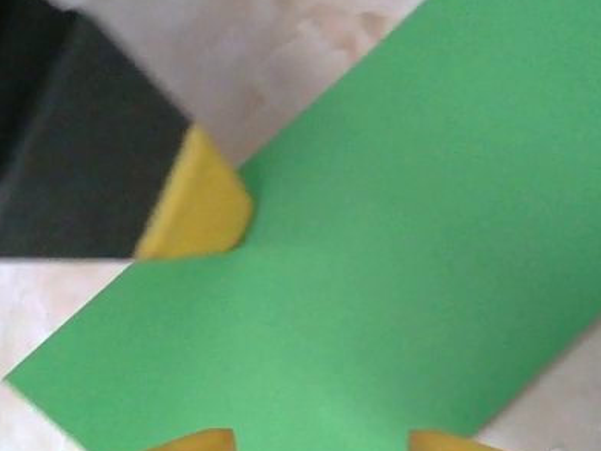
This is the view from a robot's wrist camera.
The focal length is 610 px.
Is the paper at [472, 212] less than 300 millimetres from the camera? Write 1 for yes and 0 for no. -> 1
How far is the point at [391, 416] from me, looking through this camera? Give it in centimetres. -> It's roughly 16.2 centimetres from the lens.
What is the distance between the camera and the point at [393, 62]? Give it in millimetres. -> That's 188 millimetres.
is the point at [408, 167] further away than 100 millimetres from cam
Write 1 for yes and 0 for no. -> 1
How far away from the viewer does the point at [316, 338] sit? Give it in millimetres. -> 173 millimetres from the camera.
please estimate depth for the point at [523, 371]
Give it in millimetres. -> Looks like 155 millimetres.
